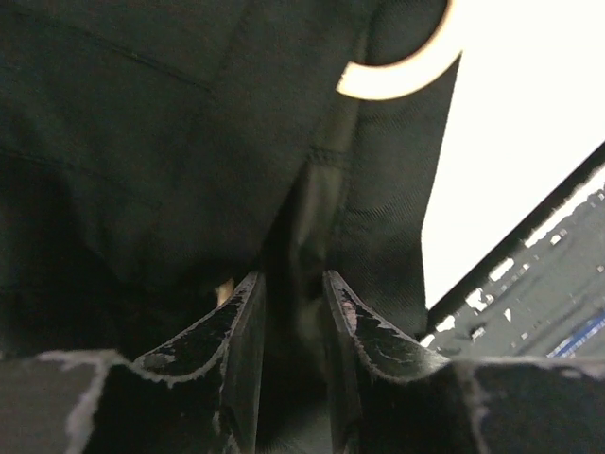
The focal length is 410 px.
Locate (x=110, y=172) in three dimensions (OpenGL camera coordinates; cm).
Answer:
(-6.3, 1.8, -13.2)

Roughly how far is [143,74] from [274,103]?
4.0 centimetres

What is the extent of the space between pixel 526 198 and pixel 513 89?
0.044m

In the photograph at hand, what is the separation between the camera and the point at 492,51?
0.143 m

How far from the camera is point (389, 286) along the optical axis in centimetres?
16.5

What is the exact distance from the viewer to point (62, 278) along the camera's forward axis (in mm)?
134

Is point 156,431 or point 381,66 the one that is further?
point 381,66

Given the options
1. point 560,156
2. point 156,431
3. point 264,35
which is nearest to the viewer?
point 156,431

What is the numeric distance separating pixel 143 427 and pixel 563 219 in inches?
7.16

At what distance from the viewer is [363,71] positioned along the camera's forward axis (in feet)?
0.438

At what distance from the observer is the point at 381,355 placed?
75 millimetres

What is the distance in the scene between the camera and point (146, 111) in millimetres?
127

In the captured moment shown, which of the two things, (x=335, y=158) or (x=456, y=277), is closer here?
(x=335, y=158)

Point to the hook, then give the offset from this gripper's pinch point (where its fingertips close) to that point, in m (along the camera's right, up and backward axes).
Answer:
(402,77), offset (0.037, 0.069, 0.013)

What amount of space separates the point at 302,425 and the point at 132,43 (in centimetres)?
15.1

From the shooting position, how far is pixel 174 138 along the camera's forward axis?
131mm

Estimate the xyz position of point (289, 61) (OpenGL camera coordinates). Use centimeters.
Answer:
(-0.4, 5.1, -12.6)

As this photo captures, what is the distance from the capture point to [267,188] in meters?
0.136
